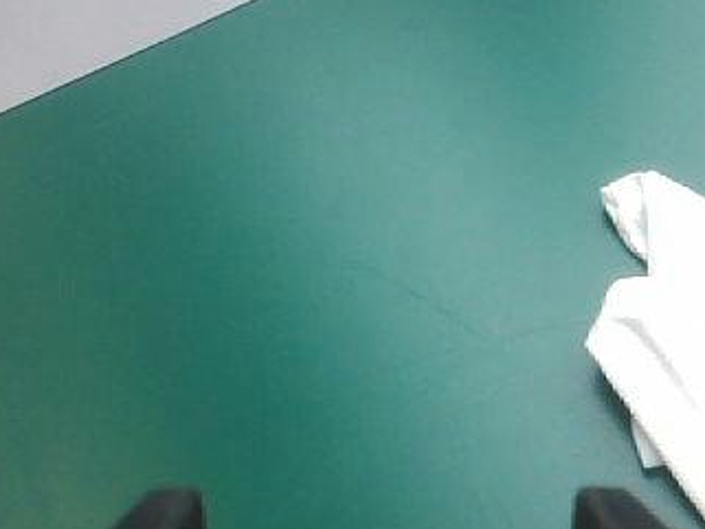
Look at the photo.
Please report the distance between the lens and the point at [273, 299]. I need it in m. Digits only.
0.593
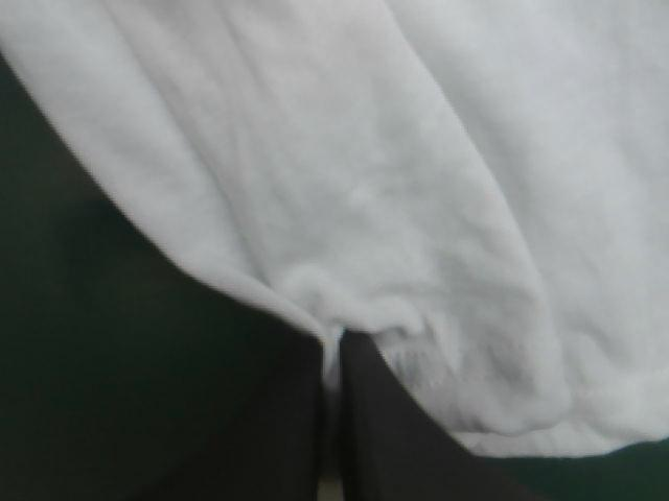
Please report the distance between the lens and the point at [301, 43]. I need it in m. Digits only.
0.098
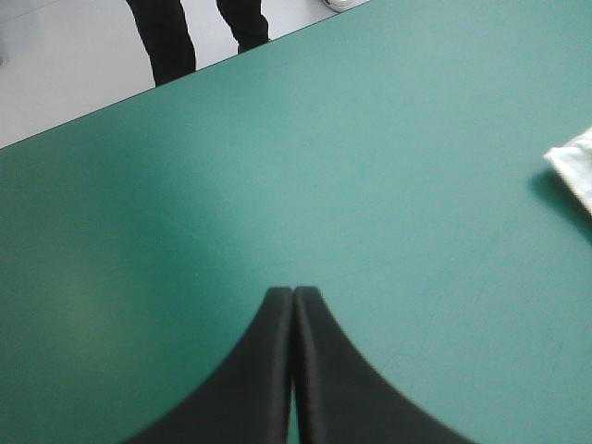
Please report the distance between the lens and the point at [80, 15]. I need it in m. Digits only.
1.939
